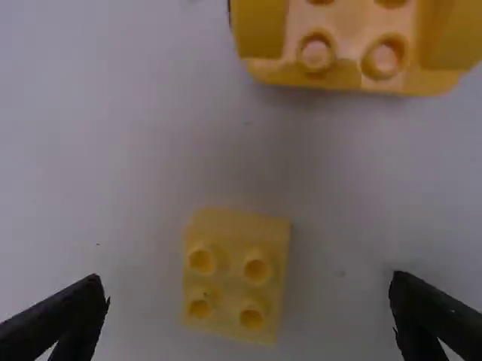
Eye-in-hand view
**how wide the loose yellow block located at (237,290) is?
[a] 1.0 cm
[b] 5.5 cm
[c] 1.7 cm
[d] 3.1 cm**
d

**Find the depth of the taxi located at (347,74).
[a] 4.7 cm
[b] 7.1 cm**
b

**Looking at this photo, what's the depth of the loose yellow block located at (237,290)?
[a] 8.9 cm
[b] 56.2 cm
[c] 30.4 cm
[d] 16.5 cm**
a

